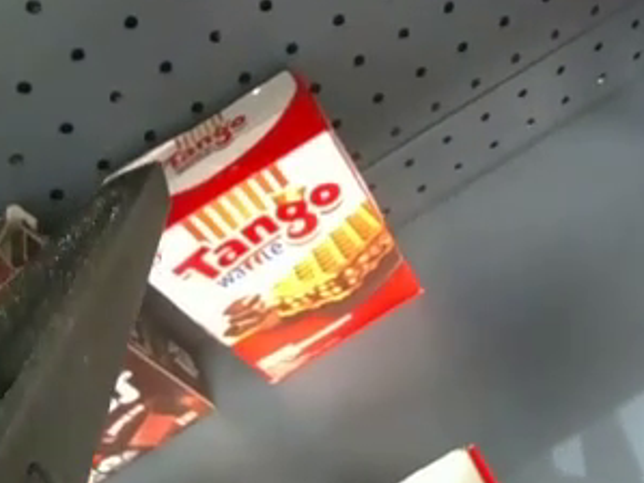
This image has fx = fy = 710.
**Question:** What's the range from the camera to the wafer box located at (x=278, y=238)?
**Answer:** 0.322 metres

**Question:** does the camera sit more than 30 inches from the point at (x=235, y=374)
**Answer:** no

